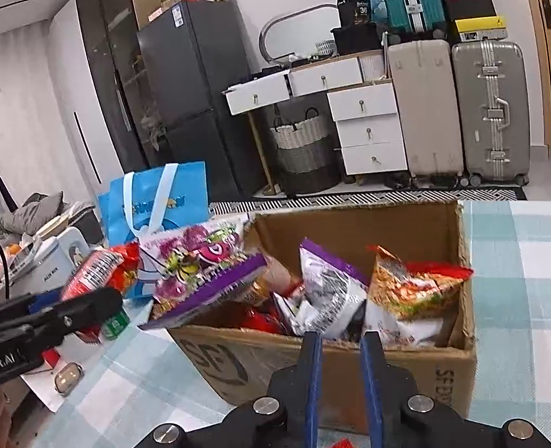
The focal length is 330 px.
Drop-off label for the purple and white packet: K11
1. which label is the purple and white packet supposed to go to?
It should go to K11.
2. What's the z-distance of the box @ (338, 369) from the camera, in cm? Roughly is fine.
Approx. 17 cm.
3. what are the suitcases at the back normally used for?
They're for carrying clothes and belongings when travelling.
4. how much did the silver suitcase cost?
Can't tell, the photo doesn't show what it cost.
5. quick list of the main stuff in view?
Open carton, snack-like bags, suitcases, white drawers, blue bag, gripper
